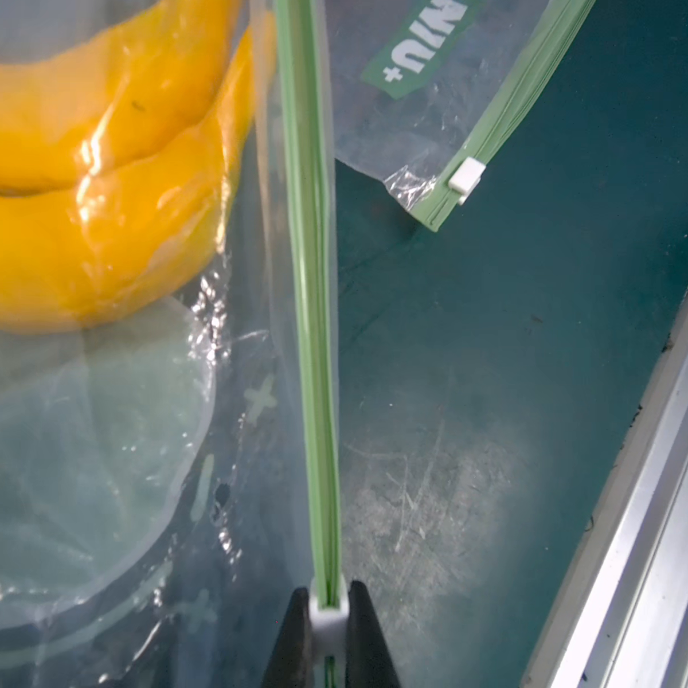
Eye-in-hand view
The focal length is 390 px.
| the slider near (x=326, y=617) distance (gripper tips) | 0.5 in |
